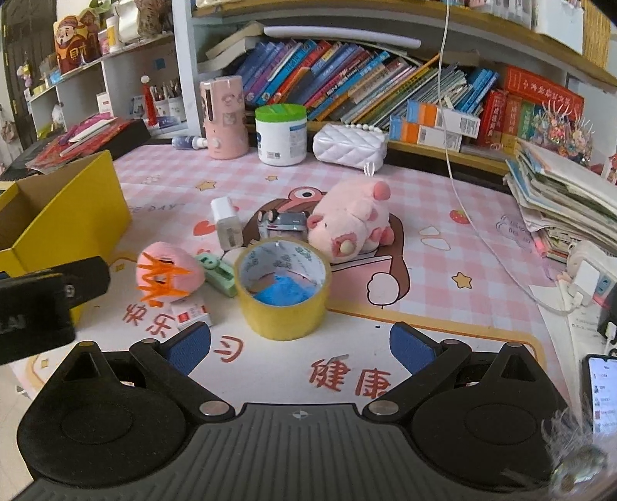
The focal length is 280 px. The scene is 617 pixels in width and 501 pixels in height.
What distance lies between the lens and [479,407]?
0.164 feet

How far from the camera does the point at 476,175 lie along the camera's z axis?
0.486 meters

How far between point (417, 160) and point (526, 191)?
0.252 m

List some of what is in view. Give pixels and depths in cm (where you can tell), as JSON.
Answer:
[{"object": "white charger", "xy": [585, 283]}, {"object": "phone", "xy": [604, 397]}, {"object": "pink plush pig", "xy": [352, 223], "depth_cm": 28.7}, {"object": "yellow tape roll", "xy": [283, 286], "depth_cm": 26.0}, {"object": "power strip", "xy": [603, 286]}, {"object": "orange clip", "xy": [168, 275], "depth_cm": 22.2}]

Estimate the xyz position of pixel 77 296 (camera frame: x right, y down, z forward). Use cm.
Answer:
(-9.5, 1.8, 9.7)

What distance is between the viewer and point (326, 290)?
0.776 feet

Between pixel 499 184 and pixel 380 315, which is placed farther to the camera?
pixel 499 184

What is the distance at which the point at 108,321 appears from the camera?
25.3 centimetres

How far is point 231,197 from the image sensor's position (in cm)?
43.3

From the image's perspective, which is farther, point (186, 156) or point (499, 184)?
point (186, 156)

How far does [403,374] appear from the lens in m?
0.214

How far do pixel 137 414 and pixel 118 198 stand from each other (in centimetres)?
39.7

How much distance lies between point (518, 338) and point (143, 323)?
38.4 centimetres

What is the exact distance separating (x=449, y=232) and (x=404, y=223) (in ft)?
0.219

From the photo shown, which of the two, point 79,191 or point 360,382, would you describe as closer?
point 360,382

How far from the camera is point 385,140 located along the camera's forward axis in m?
0.462

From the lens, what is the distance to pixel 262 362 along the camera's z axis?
22.8 cm

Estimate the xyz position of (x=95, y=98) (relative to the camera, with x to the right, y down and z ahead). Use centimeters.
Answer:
(-93.1, -72.1, 92.8)
